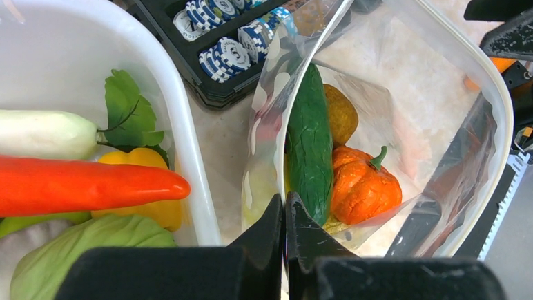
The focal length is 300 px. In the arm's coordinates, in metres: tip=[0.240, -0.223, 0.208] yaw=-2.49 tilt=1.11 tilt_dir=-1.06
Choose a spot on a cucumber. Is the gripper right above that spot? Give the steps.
Cucumber: pixel (308, 139)
Going straight down, the gripper lands at: (239, 214)
Gap right in the picture ≈ 0.040 m
Gap up in the picture ≈ 0.056 m
Picture right, in the arm's axes = (cos(yaw), sin(yaw)) = (cos(-2.49), sin(-2.49)) = (-0.795, -0.606)
Picture up, in the arm's axes = (-sin(yaw), cos(yaw)) = (0.606, -0.795)
Move = gap right * picture right + gap up * picture up = 0.040 * (-0.795, -0.606) + 0.056 * (0.606, -0.795) = (0.002, -0.069) m
New position = tip + move = (0.240, -0.223) + (0.002, -0.069) = (0.242, -0.292) m
Length of the move = sqrt(0.002^2 + (-0.069)^2) = 0.069 m
Lined up (within 0.02 m)? 0.069 >= 0.02, so no
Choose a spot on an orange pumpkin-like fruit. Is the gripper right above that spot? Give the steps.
Orange pumpkin-like fruit: pixel (366, 187)
Going straight down, the gripper lands at: (239, 214)
Gap right in the picture ≈ 0.090 m
Gap up in the picture ≈ 0.018 m
Picture right, in the arm's axes = (cos(yaw), sin(yaw)) = (cos(-2.49), sin(-2.49)) = (-0.795, -0.606)
Picture up, in the arm's axes = (-sin(yaw), cos(yaw)) = (0.606, -0.795)
Move = gap right * picture right + gap up * picture up = 0.090 * (-0.795, -0.606) + 0.018 * (0.606, -0.795) = (-0.061, -0.069) m
New position = tip + move = (0.240, -0.223) + (-0.061, -0.069) = (0.179, -0.292) m
Length of the move = sqrt((-0.061)^2 + (-0.069)^2) = 0.092 m
Lined up (within 0.02 m)? 0.092 >= 0.02, so no
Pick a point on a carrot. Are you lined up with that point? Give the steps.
Carrot: pixel (39, 186)
Going straight down, the gripper lands at: (239, 214)
Gap right in the picture ≈ -0.132 m
Gap up in the picture ≈ 0.007 m
Picture right, in the arm's axes = (cos(yaw), sin(yaw)) = (cos(-2.49), sin(-2.49)) = (-0.795, -0.606)
Picture up, in the arm's axes = (-sin(yaw), cos(yaw)) = (0.606, -0.795)
Move = gap right * picture right + gap up * picture up = -0.132 * (-0.795, -0.606) + 0.007 * (0.606, -0.795) = (0.109, 0.074) m
New position = tip + move = (0.240, -0.223) + (0.109, 0.074) = (0.349, -0.149) m
Length of the move = sqrt(0.109^2 + 0.074^2) = 0.132 m
Lined up (within 0.02 m)? 0.132 >= 0.02, so no
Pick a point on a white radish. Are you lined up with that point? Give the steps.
White radish: pixel (30, 133)
Going straight down, the gripper lands at: (239, 214)
Gap right in the picture ≈ -0.176 m
Gap up in the picture ≈ 0.058 m
Picture right, in the arm's axes = (cos(yaw), sin(yaw)) = (cos(-2.49), sin(-2.49)) = (-0.795, -0.606)
Picture up, in the arm's axes = (-sin(yaw), cos(yaw)) = (0.606, -0.795)
Move = gap right * picture right + gap up * picture up = -0.176 * (-0.795, -0.606) + 0.058 * (0.606, -0.795) = (0.175, 0.061) m
New position = tip + move = (0.240, -0.223) + (0.175, 0.061) = (0.415, -0.162) m
Length of the move = sqrt(0.175^2 + 0.061^2) = 0.185 m
Lined up (within 0.02 m)? 0.185 >= 0.02, so no
